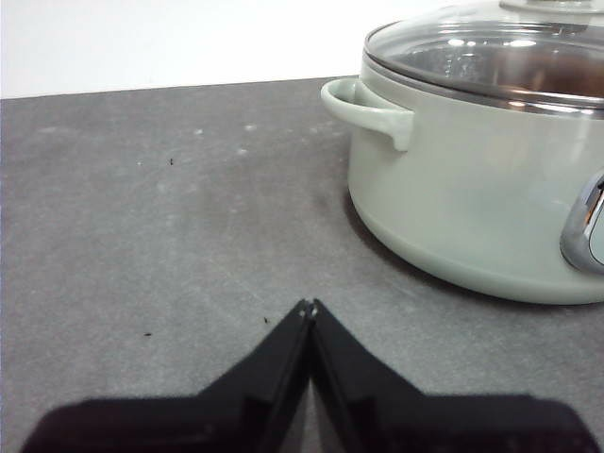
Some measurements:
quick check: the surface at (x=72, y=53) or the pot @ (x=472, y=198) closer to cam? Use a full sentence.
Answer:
Between the surface at (x=72, y=53) and the pot @ (x=472, y=198), the one closer to the camera is the pot @ (x=472, y=198).
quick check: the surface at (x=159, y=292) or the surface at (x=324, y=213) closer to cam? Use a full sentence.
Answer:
Between the surface at (x=159, y=292) and the surface at (x=324, y=213), the one closer to the camera is the surface at (x=159, y=292).
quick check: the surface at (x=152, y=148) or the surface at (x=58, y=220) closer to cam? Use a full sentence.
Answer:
Between the surface at (x=152, y=148) and the surface at (x=58, y=220), the one closer to the camera is the surface at (x=58, y=220).
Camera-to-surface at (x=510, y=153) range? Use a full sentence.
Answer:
The distance from the camera to the surface at (x=510, y=153) comes out to 21.5 centimeters.
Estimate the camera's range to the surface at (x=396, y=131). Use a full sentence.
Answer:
From the lens, the surface at (x=396, y=131) is about 24.3 centimeters away.
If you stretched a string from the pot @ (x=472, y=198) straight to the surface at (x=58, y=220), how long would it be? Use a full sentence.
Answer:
The distance separating the pot @ (x=472, y=198) and the surface at (x=58, y=220) is roughly 33.5 centimeters.
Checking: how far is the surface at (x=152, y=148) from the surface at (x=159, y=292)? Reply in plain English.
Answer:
Straight-line distance, the surface at (x=152, y=148) to the surface at (x=159, y=292): 25.2 centimeters.
